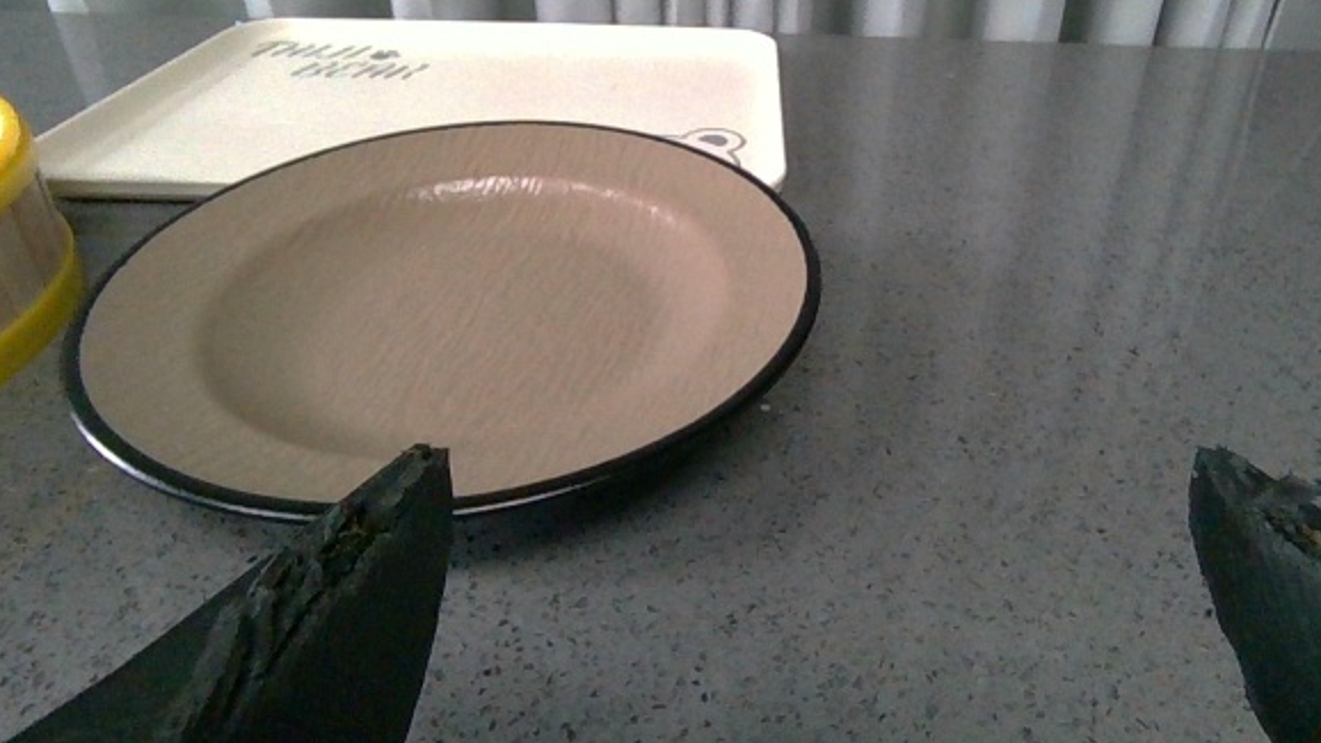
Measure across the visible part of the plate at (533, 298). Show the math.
Physical span: about 21.3 cm
Edge pixels: (66, 384), (815, 260)
Apparent span = sqrt((815 - 66)^2 + (384 - 260)^2) = 759 px
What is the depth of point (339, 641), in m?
0.078
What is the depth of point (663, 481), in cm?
27.6
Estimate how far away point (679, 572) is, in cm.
24.6
